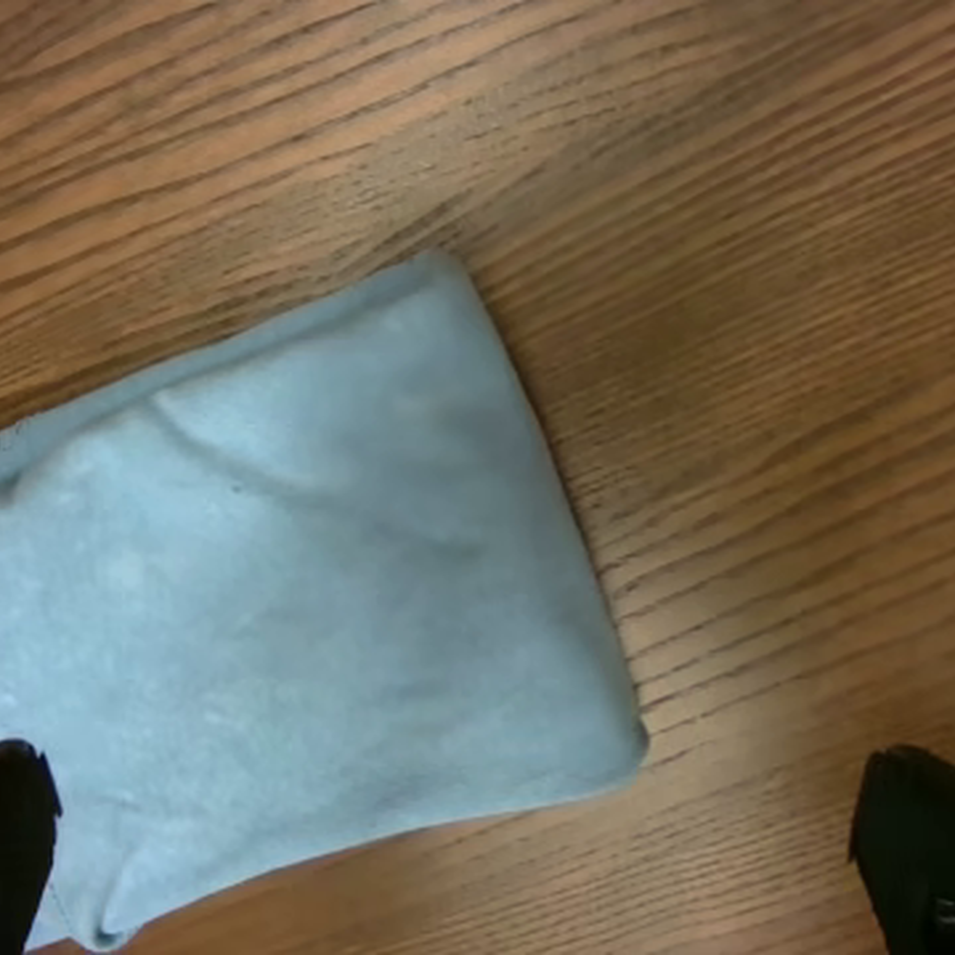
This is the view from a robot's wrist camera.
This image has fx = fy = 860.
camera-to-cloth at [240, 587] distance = 8.5 in.
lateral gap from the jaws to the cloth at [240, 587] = Left: 2.1 in.
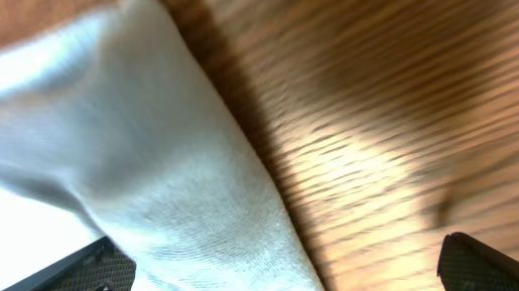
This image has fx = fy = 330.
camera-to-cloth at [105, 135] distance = 3.4 in.
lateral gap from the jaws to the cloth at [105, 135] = Left: 1.9 in.
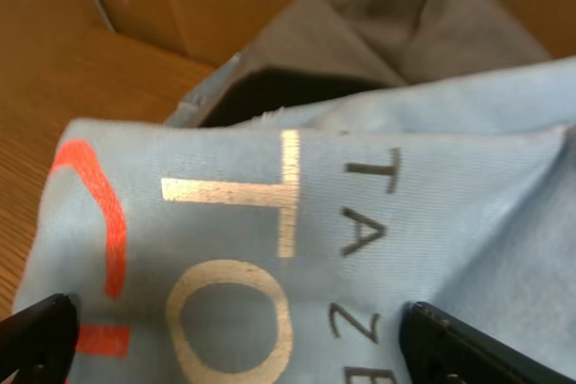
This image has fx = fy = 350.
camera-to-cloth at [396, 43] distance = 6.4 in.
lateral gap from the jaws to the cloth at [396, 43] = Right: 2.9 in.
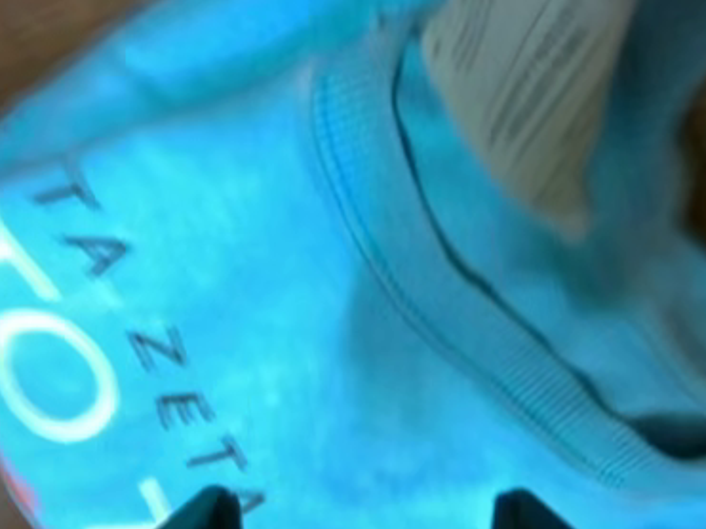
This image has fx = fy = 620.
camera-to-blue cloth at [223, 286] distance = 5.6 in.
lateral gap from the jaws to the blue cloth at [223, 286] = Left: 1.3 in.
